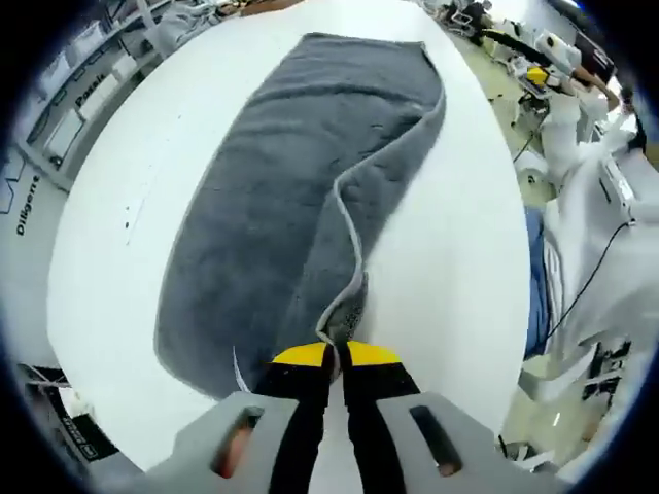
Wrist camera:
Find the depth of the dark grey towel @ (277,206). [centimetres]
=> About 22.2 cm.
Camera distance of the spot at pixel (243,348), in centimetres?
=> About 18.7 cm.
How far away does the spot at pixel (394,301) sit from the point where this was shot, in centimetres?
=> About 20.2 cm.
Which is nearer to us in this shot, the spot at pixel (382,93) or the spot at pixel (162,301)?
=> The spot at pixel (162,301).
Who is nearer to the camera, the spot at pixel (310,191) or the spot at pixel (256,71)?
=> The spot at pixel (310,191).
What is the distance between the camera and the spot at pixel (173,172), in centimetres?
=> About 25.3 cm.
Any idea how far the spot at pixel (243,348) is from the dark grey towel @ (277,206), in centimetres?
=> About 15.1 cm.
